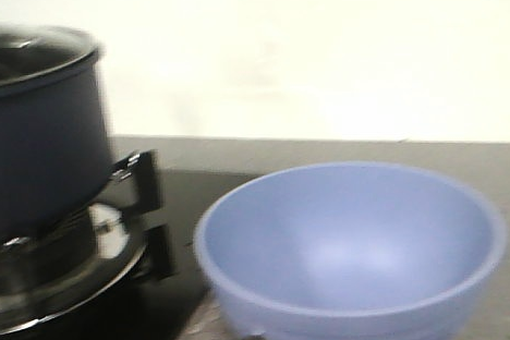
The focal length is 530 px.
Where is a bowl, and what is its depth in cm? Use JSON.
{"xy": [357, 264], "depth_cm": 33.0}
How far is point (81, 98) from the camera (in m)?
0.315
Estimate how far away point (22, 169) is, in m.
0.296
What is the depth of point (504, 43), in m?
0.478
